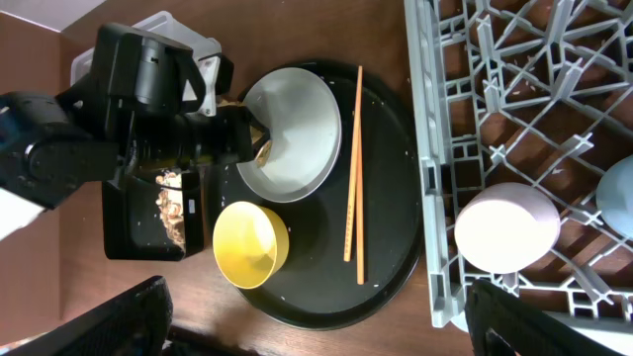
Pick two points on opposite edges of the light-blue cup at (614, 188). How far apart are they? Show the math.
Actual span ≈ 4.9 cm
Opposite edges: (614, 165), (614, 229)
Apparent span = 229 - 165 = 64 px
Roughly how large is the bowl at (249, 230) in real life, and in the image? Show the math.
Actual span ≈ 11.7 cm
Opposite edges: (250, 203), (250, 288)
Apparent span = 288 - 203 = 85 px
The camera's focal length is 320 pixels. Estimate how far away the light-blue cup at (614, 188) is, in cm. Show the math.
Depth = focal length · actual span / apparent span = 320 · 4.9 / 64 = 24.5 cm
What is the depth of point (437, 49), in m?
0.33
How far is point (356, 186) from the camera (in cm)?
40.1
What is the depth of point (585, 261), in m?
0.29
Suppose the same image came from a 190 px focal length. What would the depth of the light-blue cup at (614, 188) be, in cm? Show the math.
Depth = focal length · actual span / apparent span = 190 · 4.9 / 64 = 14.5 cm
